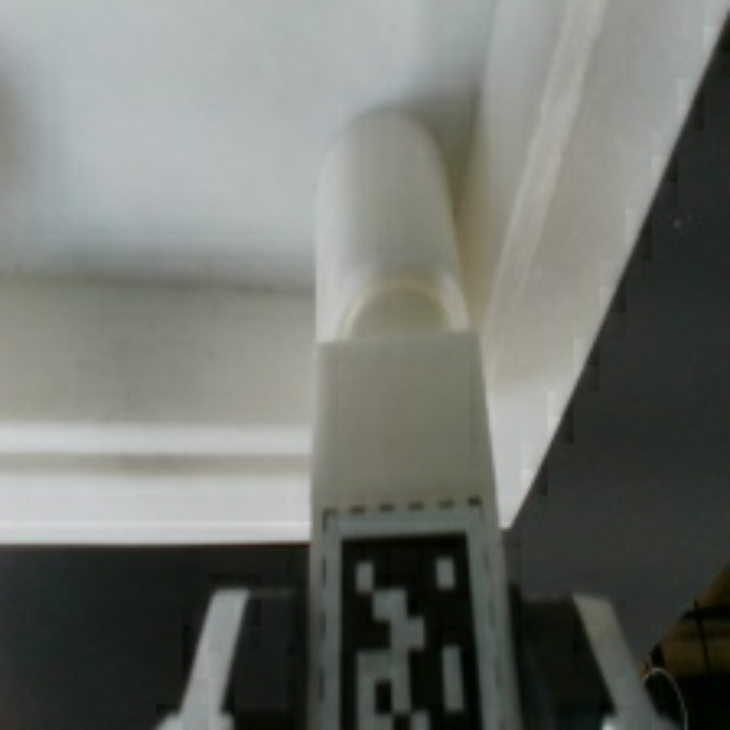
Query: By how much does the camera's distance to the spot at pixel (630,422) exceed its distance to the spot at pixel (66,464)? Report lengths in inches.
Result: About 2.4 inches.
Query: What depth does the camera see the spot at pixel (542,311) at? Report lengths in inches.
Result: About 4.4 inches.
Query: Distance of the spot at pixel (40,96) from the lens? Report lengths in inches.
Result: About 4.3 inches.
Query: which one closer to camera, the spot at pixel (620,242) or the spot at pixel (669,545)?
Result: The spot at pixel (620,242).
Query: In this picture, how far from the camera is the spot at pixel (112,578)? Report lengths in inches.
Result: About 8.2 inches.
